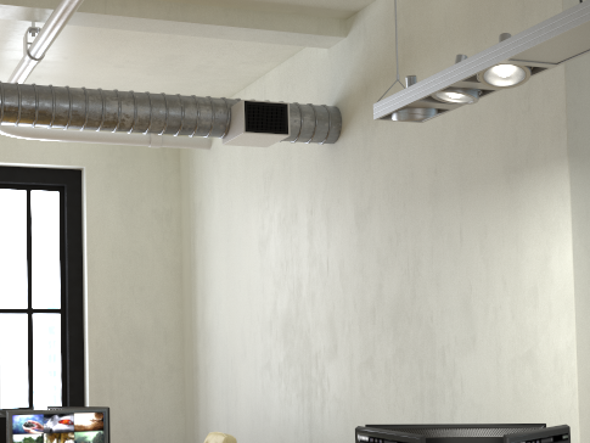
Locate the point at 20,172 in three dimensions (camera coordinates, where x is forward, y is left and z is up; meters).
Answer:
(12.27, 3.16, 0.57)

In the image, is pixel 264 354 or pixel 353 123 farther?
pixel 264 354

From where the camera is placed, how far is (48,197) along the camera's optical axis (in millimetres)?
20500

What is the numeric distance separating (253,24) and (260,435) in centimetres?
401

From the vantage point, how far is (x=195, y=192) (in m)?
12.4

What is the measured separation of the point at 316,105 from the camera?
9.21m

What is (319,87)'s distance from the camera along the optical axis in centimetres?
958

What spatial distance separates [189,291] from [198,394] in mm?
1229

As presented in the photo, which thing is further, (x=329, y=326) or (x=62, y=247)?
(x=62, y=247)

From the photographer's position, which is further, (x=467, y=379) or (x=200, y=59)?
(x=200, y=59)

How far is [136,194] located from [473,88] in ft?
25.5

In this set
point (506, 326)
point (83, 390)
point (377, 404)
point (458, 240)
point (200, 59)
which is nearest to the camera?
point (506, 326)

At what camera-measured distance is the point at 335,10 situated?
893 centimetres

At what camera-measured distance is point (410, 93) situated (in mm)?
5587

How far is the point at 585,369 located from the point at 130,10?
433cm

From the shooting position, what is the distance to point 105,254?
40.6 feet

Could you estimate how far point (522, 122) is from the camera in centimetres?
697

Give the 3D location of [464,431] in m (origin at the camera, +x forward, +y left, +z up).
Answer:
(4.94, -0.76, -0.96)

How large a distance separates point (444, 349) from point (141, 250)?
573 cm

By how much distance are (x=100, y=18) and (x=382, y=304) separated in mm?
3103

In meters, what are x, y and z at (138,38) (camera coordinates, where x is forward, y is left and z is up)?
(9.39, 1.36, 1.57)

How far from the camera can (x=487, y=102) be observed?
732 cm

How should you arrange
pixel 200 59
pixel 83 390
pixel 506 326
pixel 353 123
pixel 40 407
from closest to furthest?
pixel 506 326, pixel 353 123, pixel 200 59, pixel 83 390, pixel 40 407
